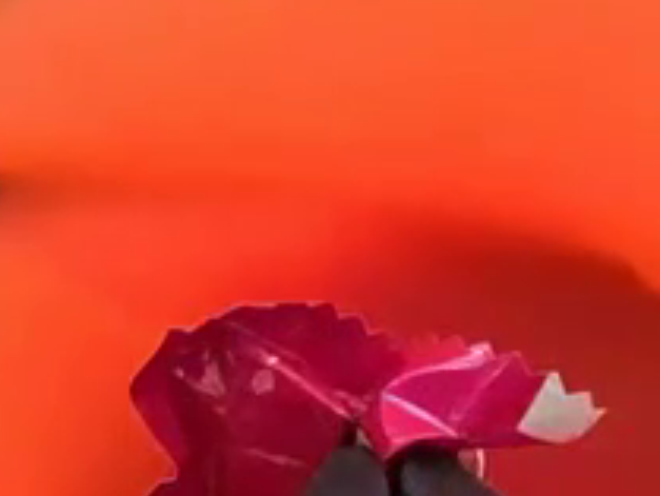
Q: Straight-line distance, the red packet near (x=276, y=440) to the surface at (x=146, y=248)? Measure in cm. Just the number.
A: 7.4
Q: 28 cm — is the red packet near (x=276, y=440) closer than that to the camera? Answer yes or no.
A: Yes
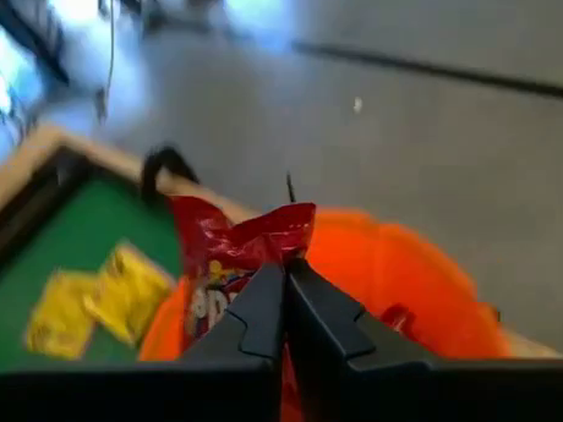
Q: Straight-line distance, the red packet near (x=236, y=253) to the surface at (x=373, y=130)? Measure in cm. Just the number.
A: 154.4
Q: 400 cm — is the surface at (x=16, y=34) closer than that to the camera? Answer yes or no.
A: Yes
